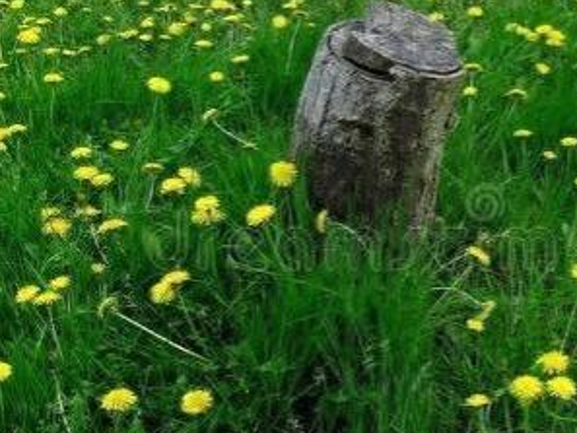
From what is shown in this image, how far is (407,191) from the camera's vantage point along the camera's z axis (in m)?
2.81

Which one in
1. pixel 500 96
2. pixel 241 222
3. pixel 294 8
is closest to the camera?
pixel 241 222

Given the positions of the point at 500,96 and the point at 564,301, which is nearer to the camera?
the point at 564,301

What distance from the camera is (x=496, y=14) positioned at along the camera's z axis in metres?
4.49

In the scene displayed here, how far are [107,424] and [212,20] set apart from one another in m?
2.70

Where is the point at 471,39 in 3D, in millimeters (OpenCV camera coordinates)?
(770, -746, 4177)

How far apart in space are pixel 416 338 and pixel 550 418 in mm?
384

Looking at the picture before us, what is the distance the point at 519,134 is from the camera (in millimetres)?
3436

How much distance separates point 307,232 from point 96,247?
0.66 m

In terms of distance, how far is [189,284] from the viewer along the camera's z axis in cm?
287

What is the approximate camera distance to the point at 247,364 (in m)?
2.58

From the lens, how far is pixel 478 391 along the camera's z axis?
2525 mm

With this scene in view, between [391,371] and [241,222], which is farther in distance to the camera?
[241,222]

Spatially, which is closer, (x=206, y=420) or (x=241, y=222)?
(x=206, y=420)

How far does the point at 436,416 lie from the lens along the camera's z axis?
2.48 m

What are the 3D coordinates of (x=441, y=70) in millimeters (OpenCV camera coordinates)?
(411, -390, 2658)

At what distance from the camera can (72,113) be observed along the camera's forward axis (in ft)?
12.8

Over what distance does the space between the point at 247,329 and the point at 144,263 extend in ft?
1.42

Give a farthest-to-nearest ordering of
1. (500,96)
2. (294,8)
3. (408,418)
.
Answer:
(294,8) > (500,96) > (408,418)

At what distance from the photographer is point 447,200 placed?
3222mm

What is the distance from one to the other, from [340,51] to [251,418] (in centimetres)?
102

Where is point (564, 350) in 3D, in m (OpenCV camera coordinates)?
(0.74, 0.36, 2.62)

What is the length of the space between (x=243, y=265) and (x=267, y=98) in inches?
49.1
